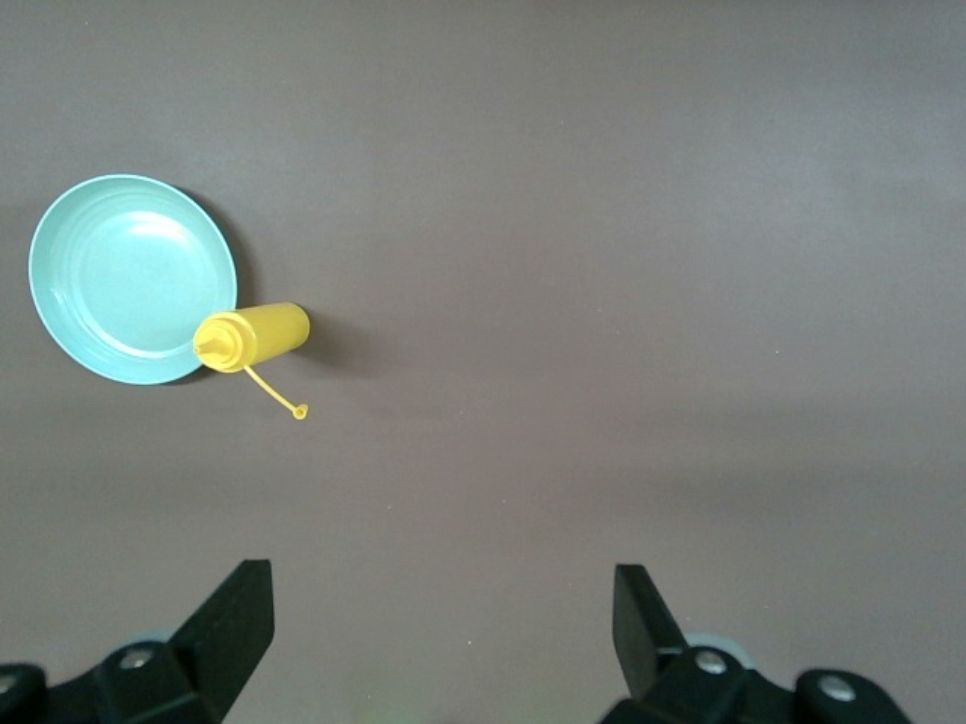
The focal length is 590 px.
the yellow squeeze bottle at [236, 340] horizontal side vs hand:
Left.
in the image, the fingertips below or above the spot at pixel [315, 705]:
Above.
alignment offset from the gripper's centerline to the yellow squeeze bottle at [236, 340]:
Left by 17.4 cm; up by 4.6 cm.
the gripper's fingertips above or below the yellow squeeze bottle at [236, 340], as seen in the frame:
Below.
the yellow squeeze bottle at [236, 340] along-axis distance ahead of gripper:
28.1 cm.
